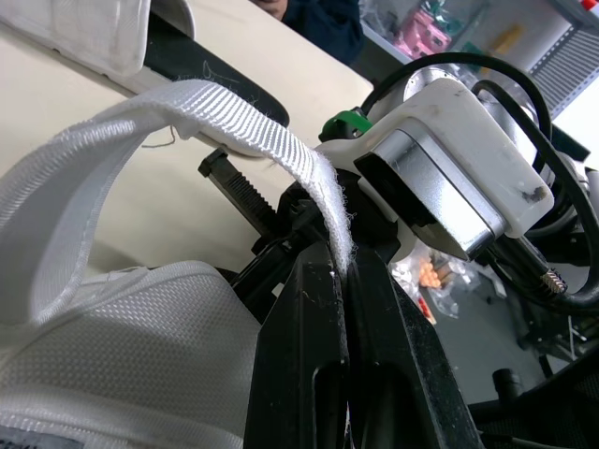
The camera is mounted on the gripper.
**Determine whether the point at <138, 294> is positioned at a distance of less than 20 cm from the camera. Return a boolean.**
True

**Distance between the point at <59, 212> and the point at <178, 108> please
No need to be exact.**
About 4 cm.

**I want to know how far the point at <124, 262> is from the camera. No need to be exact.**
Roughly 18 cm.

**How far is the point at <178, 108> from where the picture was taken? No need to be exact.**
Around 7 cm.

**From this vantage point, how far off is the point at <59, 212>? No need to be exact.**
It's about 8 cm away.

**What is the distance between the camera and the point at <84, 336>? No need to be exact.**
It's about 9 cm away.

